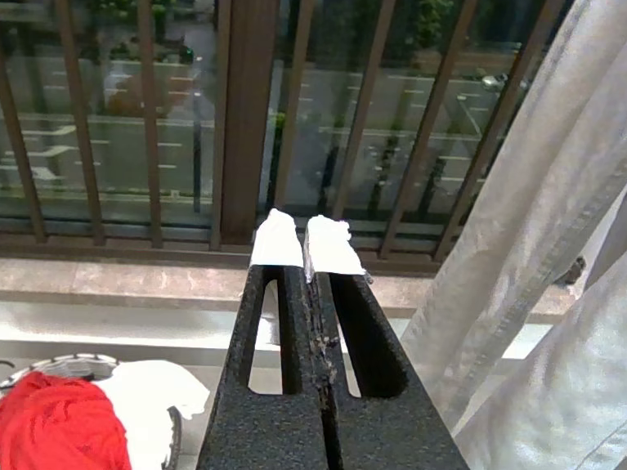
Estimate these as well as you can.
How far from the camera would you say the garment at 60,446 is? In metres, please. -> Around 0.795 metres.
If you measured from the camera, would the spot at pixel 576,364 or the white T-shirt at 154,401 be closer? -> The spot at pixel 576,364 is the nearer one.
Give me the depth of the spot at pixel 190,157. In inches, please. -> Estimated at 43.2 inches.
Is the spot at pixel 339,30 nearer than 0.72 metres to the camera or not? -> No.
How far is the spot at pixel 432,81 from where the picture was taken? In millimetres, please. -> 1026 millimetres, roughly.
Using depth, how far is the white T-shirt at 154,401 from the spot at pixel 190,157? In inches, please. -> approx 19.5 inches
